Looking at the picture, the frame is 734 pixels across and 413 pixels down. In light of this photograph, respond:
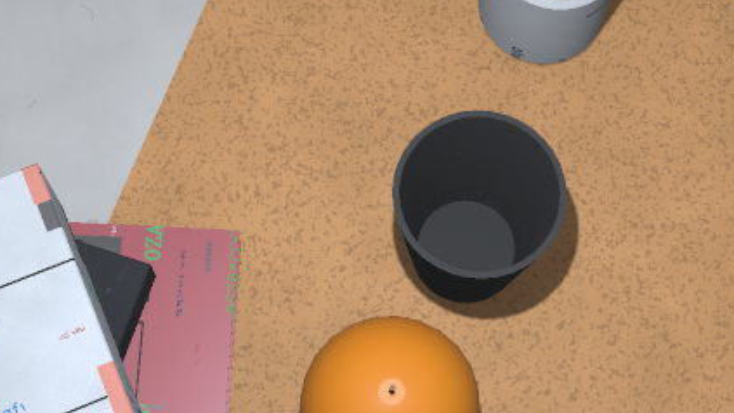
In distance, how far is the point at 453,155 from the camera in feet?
2.66

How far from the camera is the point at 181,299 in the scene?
0.83 m

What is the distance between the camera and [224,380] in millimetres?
822

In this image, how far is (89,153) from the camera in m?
0.87

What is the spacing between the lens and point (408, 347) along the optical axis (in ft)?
2.55

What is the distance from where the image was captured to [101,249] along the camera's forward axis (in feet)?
2.67
